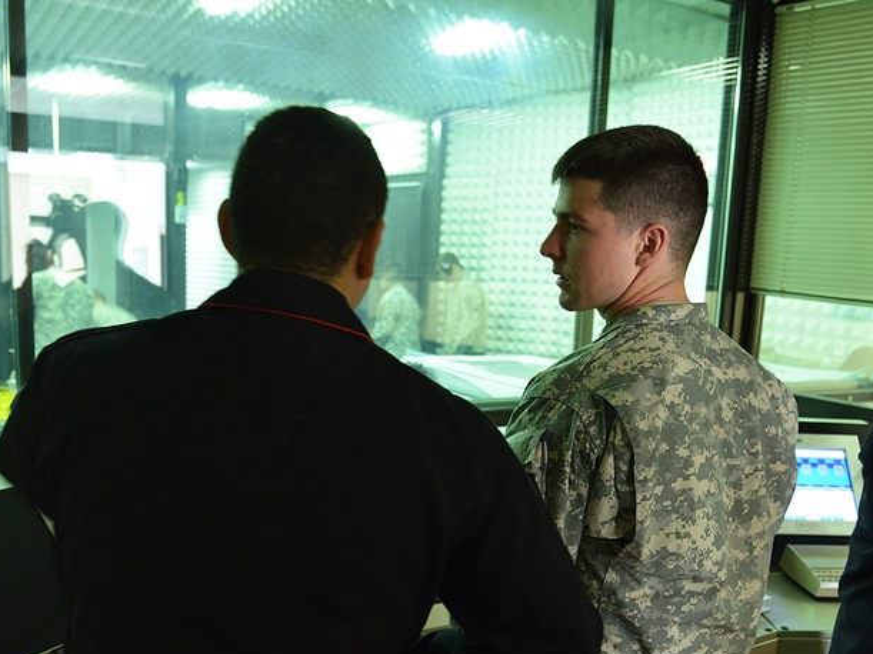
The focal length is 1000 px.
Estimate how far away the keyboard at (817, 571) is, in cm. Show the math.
Opposite edges: (778, 563), (846, 563)
Actual span ≈ 16.7 cm
Apparent span = 846 - 778 = 68 px
Depth = focal length × actual span / apparent span = 1000 × 16.7 / 68 = 245.6 cm
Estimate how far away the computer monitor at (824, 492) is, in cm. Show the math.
Opposite edges: (820, 433), (820, 537)
Actual span ≈ 26.5 cm
Apparent span = 537 - 433 = 104 px
Depth = focal length × actual span / apparent span = 1000 × 26.5 / 104 = 254.8 cm
